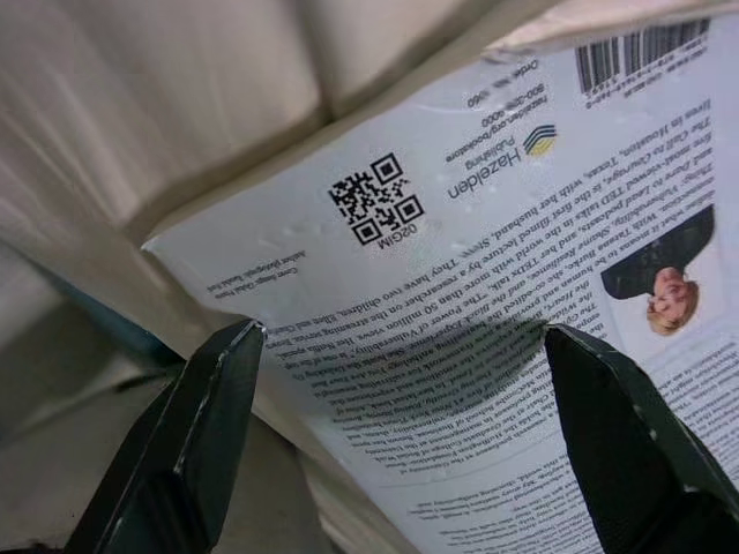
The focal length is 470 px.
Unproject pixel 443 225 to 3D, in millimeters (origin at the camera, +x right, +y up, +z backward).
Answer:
(14, 10, -96)

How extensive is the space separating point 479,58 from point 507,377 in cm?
7.6

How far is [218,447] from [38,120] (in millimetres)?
72

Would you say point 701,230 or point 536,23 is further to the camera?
point 701,230

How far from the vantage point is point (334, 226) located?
0.307 ft

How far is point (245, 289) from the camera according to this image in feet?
0.34

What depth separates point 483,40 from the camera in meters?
0.08

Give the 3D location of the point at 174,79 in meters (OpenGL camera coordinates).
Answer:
(-0.036, 0.036, -0.086)

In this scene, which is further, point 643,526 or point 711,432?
point 711,432

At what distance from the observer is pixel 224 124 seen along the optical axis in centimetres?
9.0

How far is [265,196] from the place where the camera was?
0.09 metres

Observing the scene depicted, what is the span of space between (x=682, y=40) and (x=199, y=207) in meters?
0.10

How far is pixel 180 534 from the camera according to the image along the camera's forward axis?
6.9cm

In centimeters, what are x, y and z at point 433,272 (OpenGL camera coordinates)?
(1.3, 0.0, -10.1)

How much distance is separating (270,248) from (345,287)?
0.02m

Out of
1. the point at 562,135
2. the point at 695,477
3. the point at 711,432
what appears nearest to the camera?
the point at 695,477

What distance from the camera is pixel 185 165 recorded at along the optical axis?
0.10m

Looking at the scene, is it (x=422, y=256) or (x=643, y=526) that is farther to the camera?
(x=422, y=256)

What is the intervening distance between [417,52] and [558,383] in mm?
70

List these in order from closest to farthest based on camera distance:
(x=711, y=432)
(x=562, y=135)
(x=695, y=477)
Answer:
(x=695, y=477), (x=562, y=135), (x=711, y=432)

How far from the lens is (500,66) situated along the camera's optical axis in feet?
0.27

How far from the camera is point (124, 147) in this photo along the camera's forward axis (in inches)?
3.75
